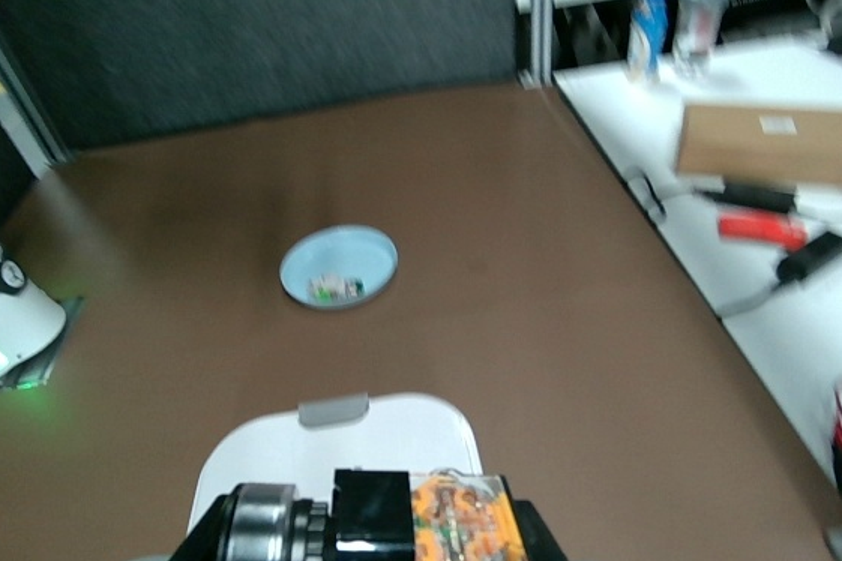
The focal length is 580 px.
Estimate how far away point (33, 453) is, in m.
0.734
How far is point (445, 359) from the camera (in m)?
0.765
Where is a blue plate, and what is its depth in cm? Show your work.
Location: (336, 267)
Endpoints: (283, 281), (396, 253)
Size in the image = √((396 - 283)² + (281 - 253)²) = 116 px
Actual size ≈ 18.2 cm
Depth = focal length × actual size / size in the image = 580 × 18.2 / 116 = 91.0 cm
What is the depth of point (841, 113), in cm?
99.9
